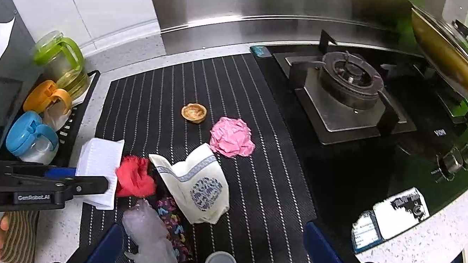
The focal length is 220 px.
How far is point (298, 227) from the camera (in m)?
0.219
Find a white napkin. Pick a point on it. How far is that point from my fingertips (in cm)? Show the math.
Where the fingertips would meet: at (212, 222), depth ≈ 12.9 cm
White napkin: at (196, 181), depth ≈ 25.1 cm
Forward = object depth - fingertip depth = 25.1 - 12.9 = 12.2 cm
Right of the fingertips ≈ -1.7 cm
Down from the fingertips ≈ -1.5 cm
Straight-line distance = √(forward² + right² + down²) = √(12.2² + (-1.7)² + (-1.5)²) = 12.4 cm
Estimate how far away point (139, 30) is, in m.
0.374
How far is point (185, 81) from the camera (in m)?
0.366
